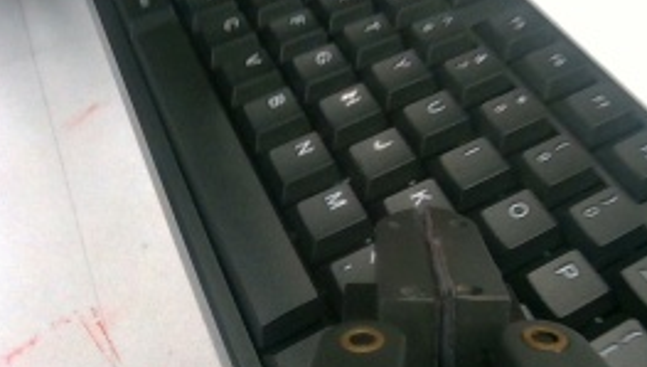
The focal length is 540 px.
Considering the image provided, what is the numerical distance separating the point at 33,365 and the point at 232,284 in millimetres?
55

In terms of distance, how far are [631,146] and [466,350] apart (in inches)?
3.54

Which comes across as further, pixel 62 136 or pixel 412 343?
pixel 62 136

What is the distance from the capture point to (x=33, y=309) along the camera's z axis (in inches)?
5.73

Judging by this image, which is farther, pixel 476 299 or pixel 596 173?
pixel 596 173

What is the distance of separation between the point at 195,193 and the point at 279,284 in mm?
37

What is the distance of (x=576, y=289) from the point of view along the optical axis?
0.112m

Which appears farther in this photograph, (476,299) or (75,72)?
(75,72)

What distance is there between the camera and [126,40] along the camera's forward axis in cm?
18.3

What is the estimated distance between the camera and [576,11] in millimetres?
197

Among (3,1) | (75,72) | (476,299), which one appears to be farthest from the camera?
(3,1)

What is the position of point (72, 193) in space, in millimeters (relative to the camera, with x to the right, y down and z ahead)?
(-75, 3, 167)

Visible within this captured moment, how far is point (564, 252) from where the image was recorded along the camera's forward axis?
11.9cm

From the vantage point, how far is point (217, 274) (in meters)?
0.130

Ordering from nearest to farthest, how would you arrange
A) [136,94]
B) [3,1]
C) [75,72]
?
[136,94]
[75,72]
[3,1]

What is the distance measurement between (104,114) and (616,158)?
157 millimetres

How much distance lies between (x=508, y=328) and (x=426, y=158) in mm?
77

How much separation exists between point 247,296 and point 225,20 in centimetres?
9.6

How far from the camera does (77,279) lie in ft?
0.491

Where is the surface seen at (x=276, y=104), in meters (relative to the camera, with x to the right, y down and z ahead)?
(-0.013, -0.022, 0.154)

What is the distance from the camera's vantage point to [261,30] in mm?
177

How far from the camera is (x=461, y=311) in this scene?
0.071 metres

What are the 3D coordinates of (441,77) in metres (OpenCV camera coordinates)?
(0.035, -0.031, 0.157)
